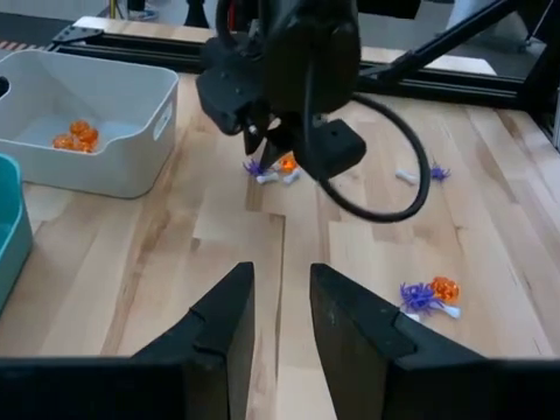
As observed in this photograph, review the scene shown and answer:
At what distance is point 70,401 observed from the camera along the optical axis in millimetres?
34

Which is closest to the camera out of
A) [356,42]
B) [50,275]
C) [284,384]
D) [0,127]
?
[356,42]

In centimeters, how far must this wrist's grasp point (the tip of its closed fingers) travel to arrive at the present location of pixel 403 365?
5.5

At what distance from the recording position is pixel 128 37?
60.1 cm

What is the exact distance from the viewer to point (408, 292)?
1.103 feet

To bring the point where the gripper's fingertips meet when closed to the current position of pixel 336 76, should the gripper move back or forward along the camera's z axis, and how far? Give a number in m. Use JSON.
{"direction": "forward", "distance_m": 0.125}

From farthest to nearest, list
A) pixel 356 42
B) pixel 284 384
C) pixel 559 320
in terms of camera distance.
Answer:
1. pixel 559 320
2. pixel 284 384
3. pixel 356 42

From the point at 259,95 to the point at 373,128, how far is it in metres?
0.274

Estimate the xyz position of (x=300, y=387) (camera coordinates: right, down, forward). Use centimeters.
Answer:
(1.4, 12.7, 27.0)

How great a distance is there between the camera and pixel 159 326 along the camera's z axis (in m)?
0.287

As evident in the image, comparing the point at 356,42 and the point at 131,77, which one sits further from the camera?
the point at 131,77

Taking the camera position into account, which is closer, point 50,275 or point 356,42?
point 356,42

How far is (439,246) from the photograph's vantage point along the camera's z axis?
1.262ft

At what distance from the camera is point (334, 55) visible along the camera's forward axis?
0.739 ft

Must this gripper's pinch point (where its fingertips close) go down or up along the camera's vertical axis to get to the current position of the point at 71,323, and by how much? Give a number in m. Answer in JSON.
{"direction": "down", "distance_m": 0.068}

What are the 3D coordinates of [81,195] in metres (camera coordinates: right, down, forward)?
(-0.204, -0.015, 0.371)

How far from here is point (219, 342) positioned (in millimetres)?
61

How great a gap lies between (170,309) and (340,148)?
0.190 metres

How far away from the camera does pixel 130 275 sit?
314 mm

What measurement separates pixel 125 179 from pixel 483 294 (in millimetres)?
347

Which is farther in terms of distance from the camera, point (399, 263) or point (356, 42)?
point (399, 263)

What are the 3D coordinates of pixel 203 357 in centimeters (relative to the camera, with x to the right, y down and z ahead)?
(-1.1, 2.2, 5.5)

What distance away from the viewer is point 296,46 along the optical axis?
0.723 feet

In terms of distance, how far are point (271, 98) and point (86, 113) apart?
12.29 inches

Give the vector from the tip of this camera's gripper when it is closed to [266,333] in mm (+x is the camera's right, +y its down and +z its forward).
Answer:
(-12, 77, 186)

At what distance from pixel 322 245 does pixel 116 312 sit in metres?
0.193

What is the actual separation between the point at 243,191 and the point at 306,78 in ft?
0.618
